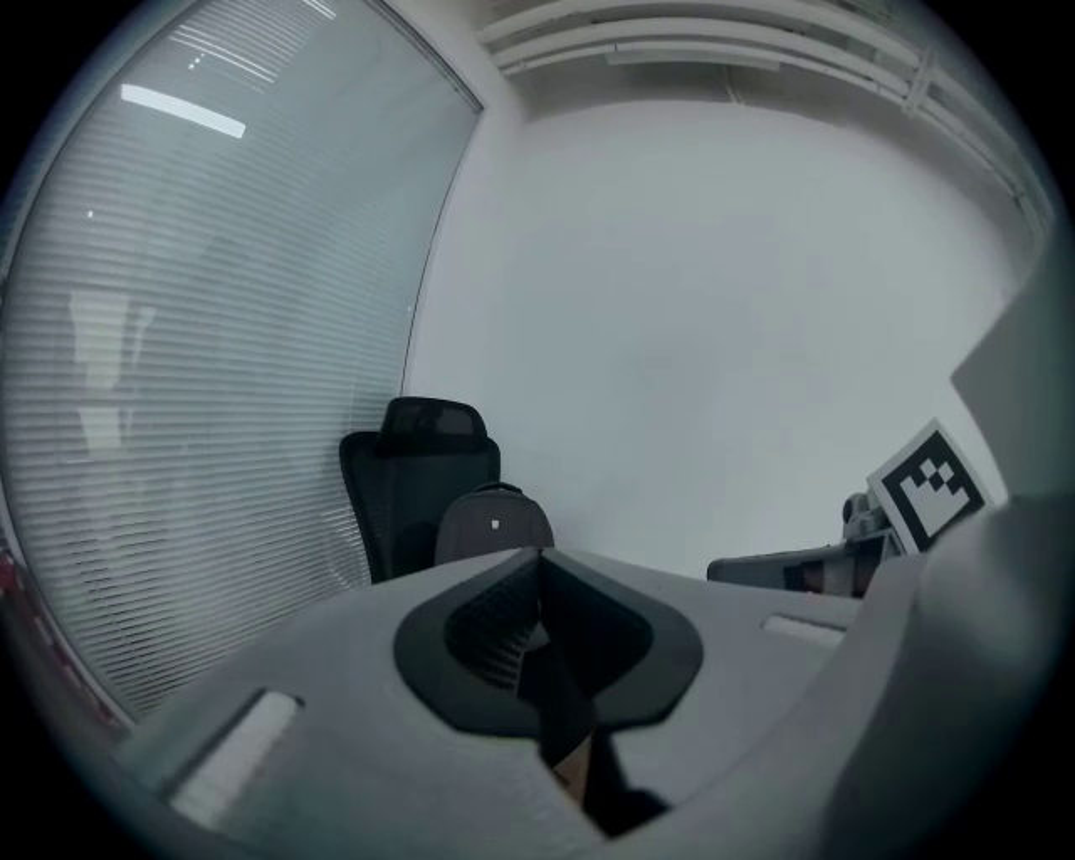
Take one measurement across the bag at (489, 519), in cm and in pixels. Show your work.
Physical span ~ 29.8 cm
Edge pixels: (440, 527), (543, 511)
Span in pixels = sqrt((543 - 440)**2 + (527 - 511)**2) = 104 px
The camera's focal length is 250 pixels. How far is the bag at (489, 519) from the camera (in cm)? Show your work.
Depth = focal length * physical span / span in pixels = 250 * 29.8 / 104 = 71.6 cm
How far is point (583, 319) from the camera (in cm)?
77.3
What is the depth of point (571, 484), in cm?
84.8
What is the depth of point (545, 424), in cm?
85.2
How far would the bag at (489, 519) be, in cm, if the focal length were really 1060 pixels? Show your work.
Depth = focal length * physical span / span in pixels = 1060 * 29.8 / 104 = 303.7 cm
